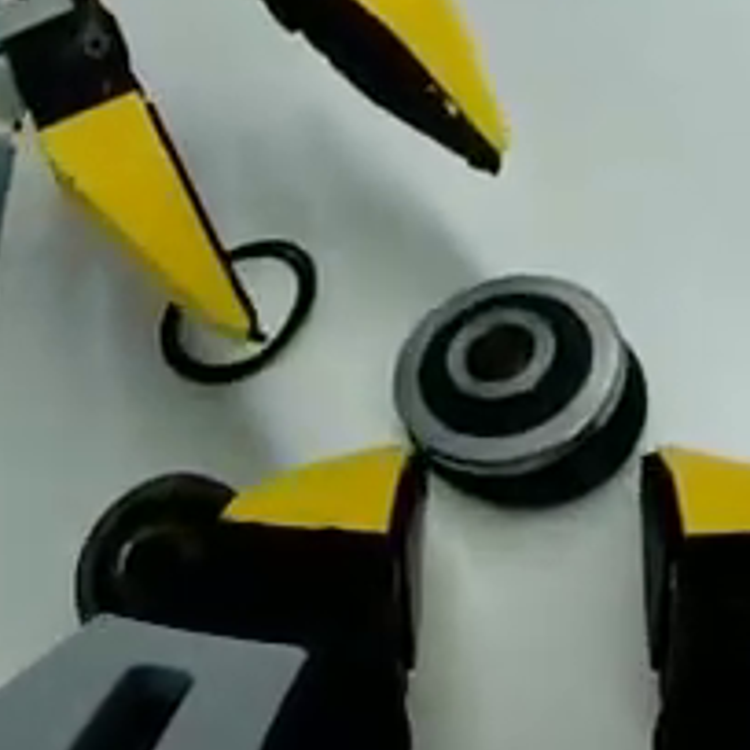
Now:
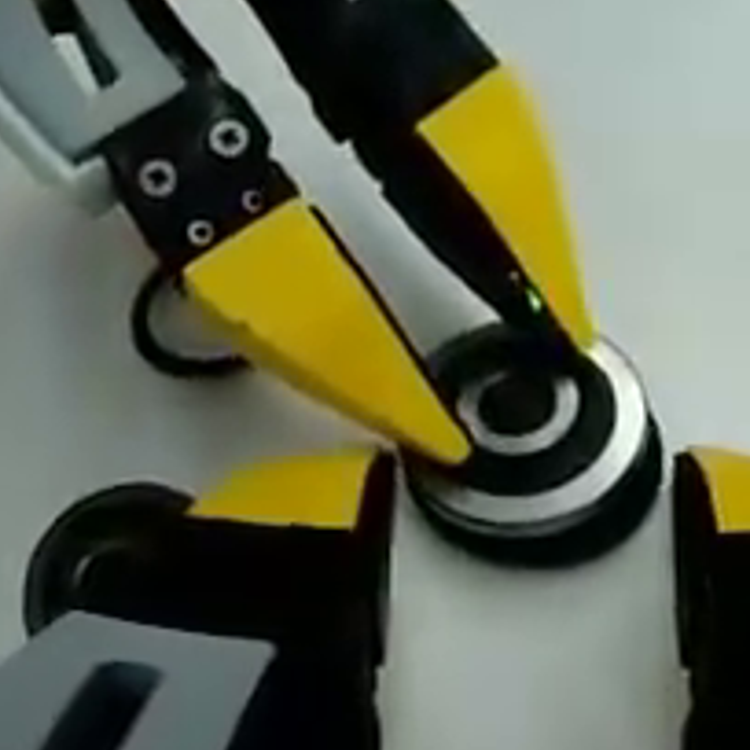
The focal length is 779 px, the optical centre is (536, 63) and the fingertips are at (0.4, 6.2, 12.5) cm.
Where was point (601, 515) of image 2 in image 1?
[579, 451]
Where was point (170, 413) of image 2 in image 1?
[202, 418]
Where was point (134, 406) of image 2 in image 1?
[167, 412]
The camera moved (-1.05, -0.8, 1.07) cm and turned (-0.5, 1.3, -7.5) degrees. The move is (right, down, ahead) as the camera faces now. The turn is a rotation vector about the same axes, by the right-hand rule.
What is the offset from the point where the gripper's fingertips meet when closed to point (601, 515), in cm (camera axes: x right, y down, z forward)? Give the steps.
Match in image 1: (579, 451)
Lens distortion: too large to triangulate
Estimated depth ≈ 10.8 cm
Right of the camera ≈ 1.0 cm
Down from the camera ≈ 7.2 cm
Offset = (right, down, depth) − fingertips = (1.0, 7.2, 10.8) − (0.4, 6.2, 12.5) = (0.6, 1.0, -1.7) cm
Would closing now pinch that exact spot? yes
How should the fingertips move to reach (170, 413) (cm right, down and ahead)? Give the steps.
Match in image 1: (202, 418)
Lens distortion: too large to triangulate
Estimated depth ≈ 14.1 cm
Right of the camera ≈ -7.8 cm
Down from the camera ≈ 7.5 cm
Offset = (right, down, depth) − fingertips = (-7.8, 7.5, 14.1) − (0.4, 6.2, 12.5) = (-8.2, 1.3, 1.6) cm
Would closing now pinch that exact spot? no
